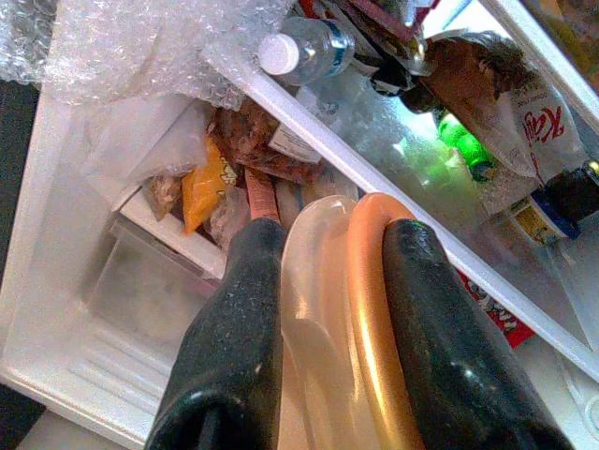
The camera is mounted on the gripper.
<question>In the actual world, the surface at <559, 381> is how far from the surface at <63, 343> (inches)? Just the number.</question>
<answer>26.6</answer>
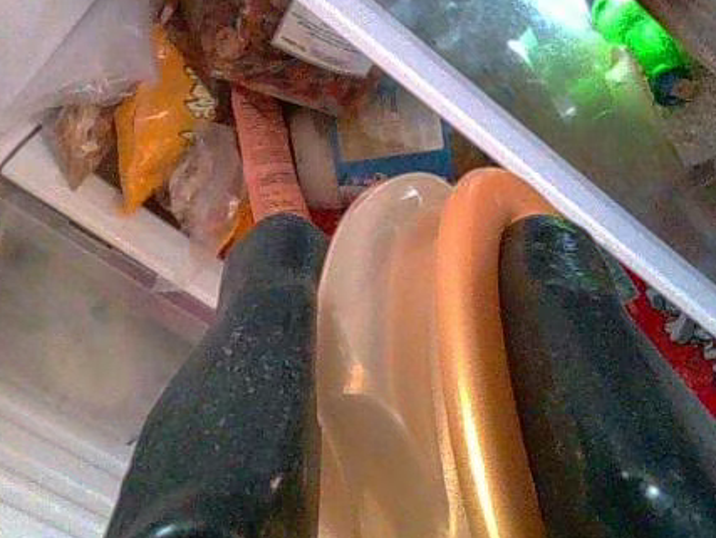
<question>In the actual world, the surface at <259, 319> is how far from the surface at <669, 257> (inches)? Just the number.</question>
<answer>13.3</answer>
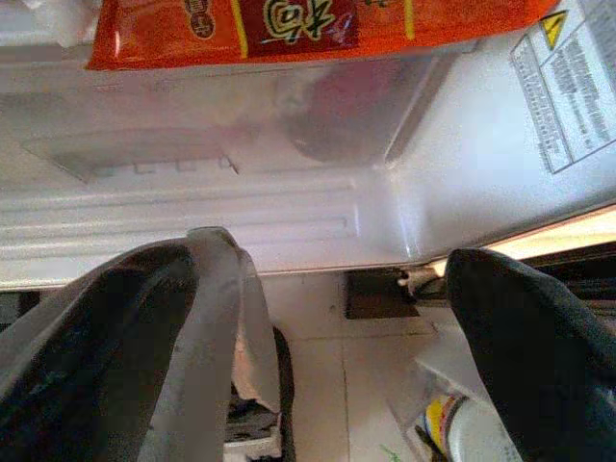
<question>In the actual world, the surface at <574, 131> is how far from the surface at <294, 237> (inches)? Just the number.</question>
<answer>11.8</answer>
